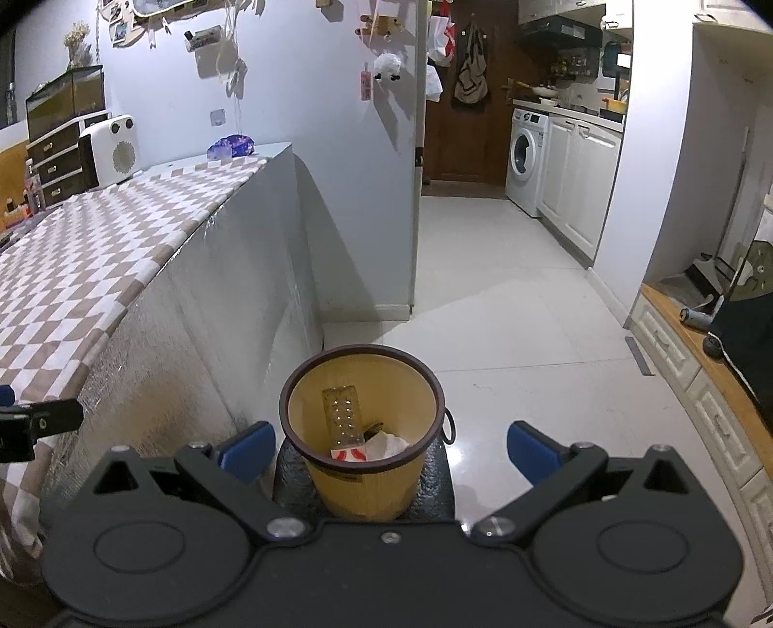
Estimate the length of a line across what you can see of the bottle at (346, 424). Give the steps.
Real size ~ 5.8 cm
Edge pixels: (328, 427), (361, 422)
Size in the image = sqrt((361 - 328)**2 + (427 - 422)**2) = 33 px
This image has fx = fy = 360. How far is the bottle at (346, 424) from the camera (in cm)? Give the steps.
Depth = focal length * real size / size in the image = 360 * 5.8 / 33 = 63.3 cm
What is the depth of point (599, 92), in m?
1.94
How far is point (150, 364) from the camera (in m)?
0.33
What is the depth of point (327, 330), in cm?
145.7
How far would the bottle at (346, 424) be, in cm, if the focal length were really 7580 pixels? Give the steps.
Depth = focal length * real size / size in the image = 7580 * 5.8 / 33 = 1332.2 cm
